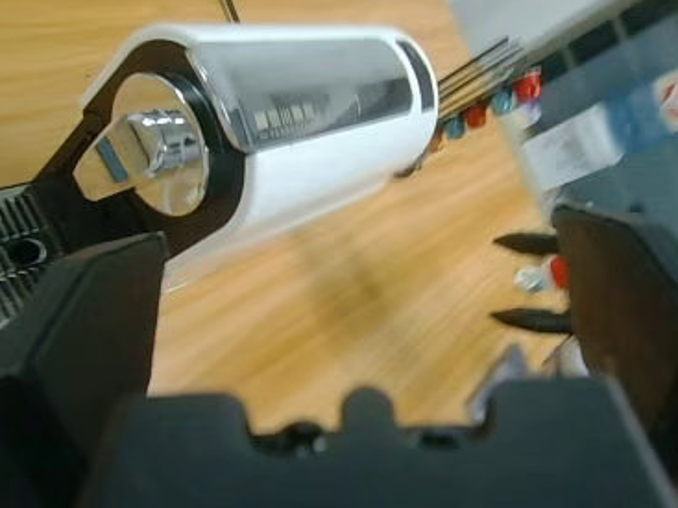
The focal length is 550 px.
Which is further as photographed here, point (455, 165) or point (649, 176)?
point (649, 176)

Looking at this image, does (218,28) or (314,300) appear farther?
(314,300)

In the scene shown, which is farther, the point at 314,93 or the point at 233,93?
the point at 314,93

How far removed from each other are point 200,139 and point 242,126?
0.022 m

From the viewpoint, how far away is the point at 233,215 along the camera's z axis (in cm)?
26.0

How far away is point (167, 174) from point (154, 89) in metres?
0.038

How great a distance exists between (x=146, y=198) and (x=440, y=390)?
0.481 m

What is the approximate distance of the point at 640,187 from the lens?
87.95 inches

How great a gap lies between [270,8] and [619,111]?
5.845 feet

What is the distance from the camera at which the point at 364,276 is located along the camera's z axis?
61.6 centimetres

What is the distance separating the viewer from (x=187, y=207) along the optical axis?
262 millimetres

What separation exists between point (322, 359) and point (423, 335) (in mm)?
180

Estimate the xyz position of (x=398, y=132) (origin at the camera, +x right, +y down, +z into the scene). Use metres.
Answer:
(0.037, -0.075, 0.343)

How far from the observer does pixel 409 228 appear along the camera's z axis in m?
0.716

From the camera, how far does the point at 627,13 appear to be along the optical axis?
2090 mm

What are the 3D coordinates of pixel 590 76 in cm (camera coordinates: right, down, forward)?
(101.1, -71.2, 222.5)

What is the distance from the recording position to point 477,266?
32.13 inches

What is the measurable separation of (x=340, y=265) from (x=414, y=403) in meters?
0.178

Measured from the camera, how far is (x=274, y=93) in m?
0.253

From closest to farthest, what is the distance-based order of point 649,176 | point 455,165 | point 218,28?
point 218,28 → point 455,165 → point 649,176

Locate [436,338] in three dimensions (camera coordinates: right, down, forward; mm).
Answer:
(123, 107, 682)

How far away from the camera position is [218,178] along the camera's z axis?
254mm

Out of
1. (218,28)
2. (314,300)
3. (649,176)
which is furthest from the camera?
(649,176)
